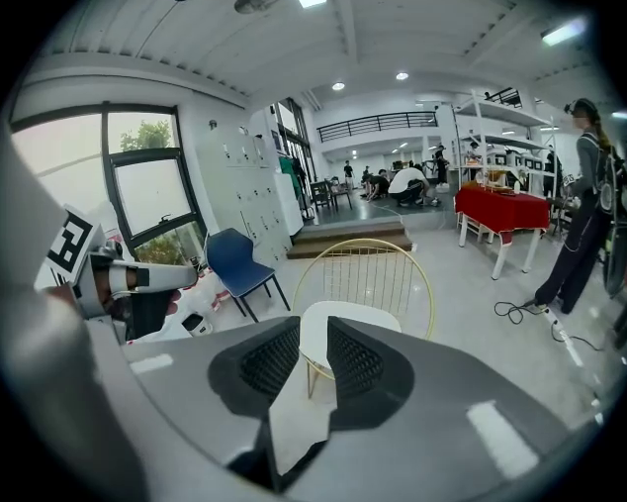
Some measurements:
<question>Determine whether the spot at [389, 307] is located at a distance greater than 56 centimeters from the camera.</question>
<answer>yep</answer>
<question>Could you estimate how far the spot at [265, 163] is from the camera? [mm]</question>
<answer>1826 millimeters from the camera.</answer>
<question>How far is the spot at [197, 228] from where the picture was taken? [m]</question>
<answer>1.646 meters.</answer>
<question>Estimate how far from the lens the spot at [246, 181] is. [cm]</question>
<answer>150.2 centimeters, roughly.</answer>
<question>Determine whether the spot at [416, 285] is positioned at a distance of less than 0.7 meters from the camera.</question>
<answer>nope</answer>
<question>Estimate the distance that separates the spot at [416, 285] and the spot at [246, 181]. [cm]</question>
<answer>I'd say 203.1 centimeters.</answer>
